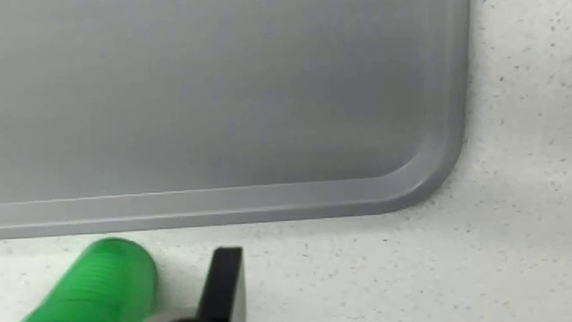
Could you tell me how far apart the point at (265, 190) and the point at (36, 178) really are? (in meters) Leave out the unit.
0.156
Which one is farther, camera-wise: the point at (214, 48) or the point at (343, 274)?
point at (343, 274)
What's the as-the-crow-flies distance from the point at (214, 48) to the point at (406, 277)? (in meters) Leave out the unit.
0.212
Camera-to-point at (406, 277) range? (in meters) Leave out the unit.
0.449
Next, the distance between the point at (106, 80) and the point at (472, 232). (in meters) Leave out the unit.
0.264
Check whether the distance from the camera to the point at (265, 190) is below 0.22 metres.
no
camera to the point at (106, 80) distance pls
(in meters) Leave out the unit.
0.395
